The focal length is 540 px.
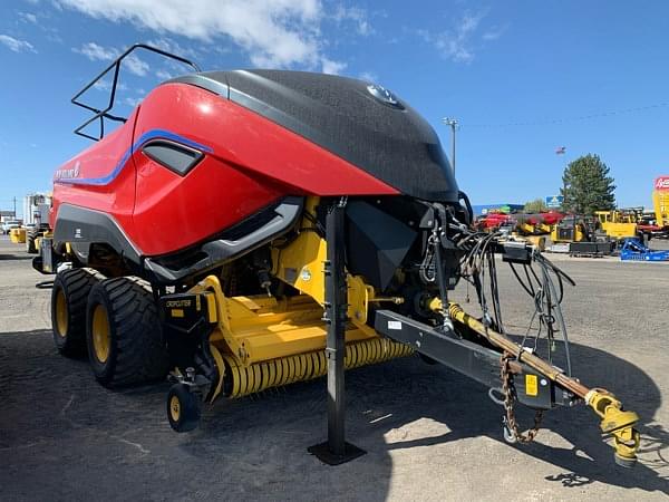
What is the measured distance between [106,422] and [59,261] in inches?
134

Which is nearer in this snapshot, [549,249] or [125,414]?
[125,414]

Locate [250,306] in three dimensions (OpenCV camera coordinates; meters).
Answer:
(-0.61, 0.40, 3.93)

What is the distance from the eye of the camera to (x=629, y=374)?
500cm

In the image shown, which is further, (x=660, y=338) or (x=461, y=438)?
(x=660, y=338)

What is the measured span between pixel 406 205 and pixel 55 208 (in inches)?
184

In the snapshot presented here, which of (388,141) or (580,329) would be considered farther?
(580,329)

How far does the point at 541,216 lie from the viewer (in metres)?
33.7

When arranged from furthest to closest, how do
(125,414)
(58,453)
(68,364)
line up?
(68,364) → (125,414) → (58,453)

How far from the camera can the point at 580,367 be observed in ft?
17.1

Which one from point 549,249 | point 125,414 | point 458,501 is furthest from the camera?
point 549,249

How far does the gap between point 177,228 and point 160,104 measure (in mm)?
975

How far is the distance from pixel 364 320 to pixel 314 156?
3.52ft

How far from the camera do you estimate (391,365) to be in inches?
206

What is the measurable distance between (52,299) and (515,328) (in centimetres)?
558

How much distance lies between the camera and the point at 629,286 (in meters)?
11.6

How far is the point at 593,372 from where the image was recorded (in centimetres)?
507

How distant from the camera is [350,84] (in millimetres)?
3805

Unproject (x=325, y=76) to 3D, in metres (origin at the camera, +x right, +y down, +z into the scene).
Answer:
(-0.07, -1.23, 3.83)

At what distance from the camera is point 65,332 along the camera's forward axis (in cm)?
571

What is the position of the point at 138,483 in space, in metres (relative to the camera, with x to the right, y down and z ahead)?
(-1.07, 1.27, 2.98)

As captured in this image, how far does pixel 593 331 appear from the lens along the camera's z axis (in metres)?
6.91

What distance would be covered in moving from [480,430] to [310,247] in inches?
66.5
